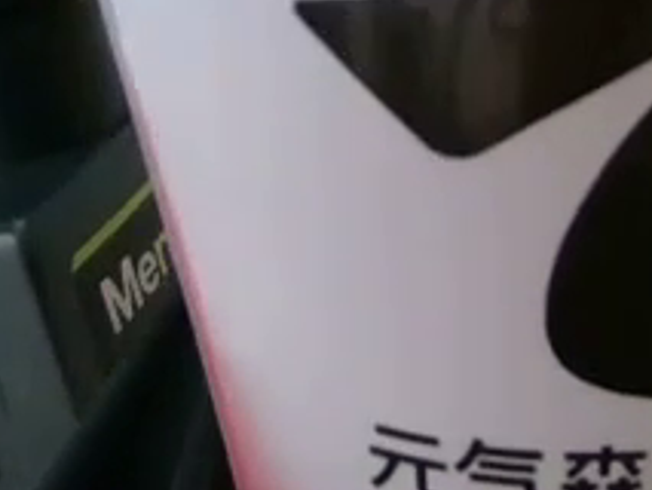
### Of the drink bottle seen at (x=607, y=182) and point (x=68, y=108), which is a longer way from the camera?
point (x=68, y=108)

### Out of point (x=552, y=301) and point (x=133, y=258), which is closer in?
point (x=552, y=301)

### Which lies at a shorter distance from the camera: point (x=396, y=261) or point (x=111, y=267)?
point (x=396, y=261)

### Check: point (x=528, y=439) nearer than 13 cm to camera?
yes

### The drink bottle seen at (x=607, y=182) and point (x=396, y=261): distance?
about 1.3 cm

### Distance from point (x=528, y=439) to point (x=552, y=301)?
about 1.1 cm

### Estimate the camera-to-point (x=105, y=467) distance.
about 9.1 cm

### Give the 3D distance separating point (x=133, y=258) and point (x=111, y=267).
about 0.5 cm

